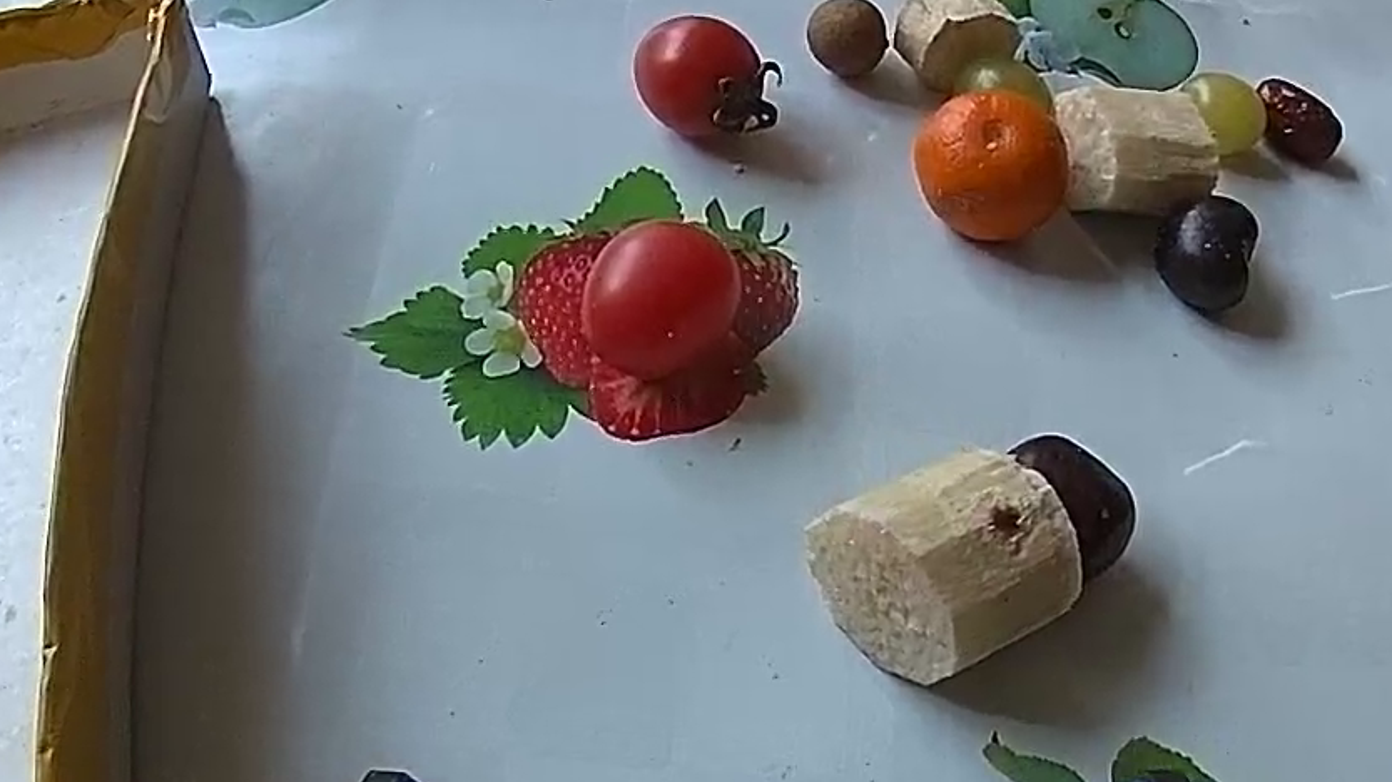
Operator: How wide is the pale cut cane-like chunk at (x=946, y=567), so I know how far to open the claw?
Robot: 3.1 cm wide.
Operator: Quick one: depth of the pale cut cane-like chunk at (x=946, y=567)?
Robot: Approximately 15.6 cm.
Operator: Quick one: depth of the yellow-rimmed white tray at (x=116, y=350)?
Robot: Maybe 17.2 cm.
